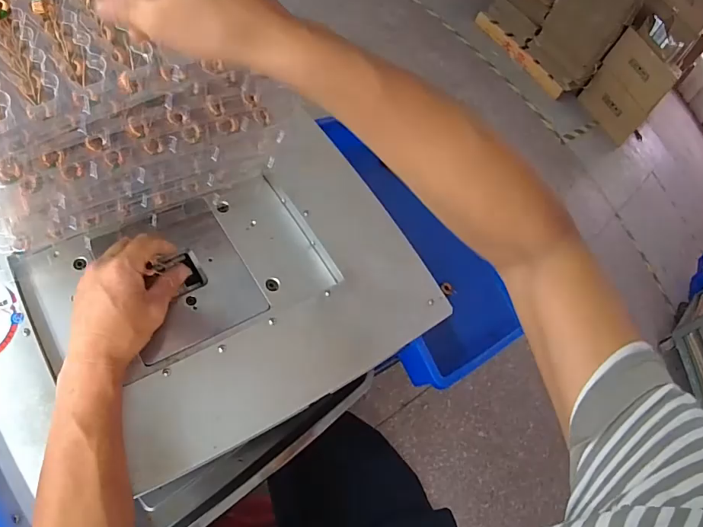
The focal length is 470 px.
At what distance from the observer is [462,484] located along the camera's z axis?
1200 millimetres

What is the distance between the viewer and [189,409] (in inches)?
14.48

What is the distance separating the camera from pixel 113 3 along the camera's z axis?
0.766 ft

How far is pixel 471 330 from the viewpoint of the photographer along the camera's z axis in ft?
2.289

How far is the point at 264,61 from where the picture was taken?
244 mm

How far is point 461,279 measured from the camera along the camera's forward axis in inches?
28.38

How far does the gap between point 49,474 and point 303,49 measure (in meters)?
0.336

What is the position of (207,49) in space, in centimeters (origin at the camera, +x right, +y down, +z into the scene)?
(-7.3, -12.2, 23.5)

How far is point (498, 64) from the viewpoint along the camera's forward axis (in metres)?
2.263

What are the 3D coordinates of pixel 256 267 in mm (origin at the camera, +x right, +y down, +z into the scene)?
(-97, 4, 471)

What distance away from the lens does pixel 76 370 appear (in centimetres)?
30.2

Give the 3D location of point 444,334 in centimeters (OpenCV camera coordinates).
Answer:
(14.4, 10.2, 69.5)

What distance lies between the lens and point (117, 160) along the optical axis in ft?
1.134
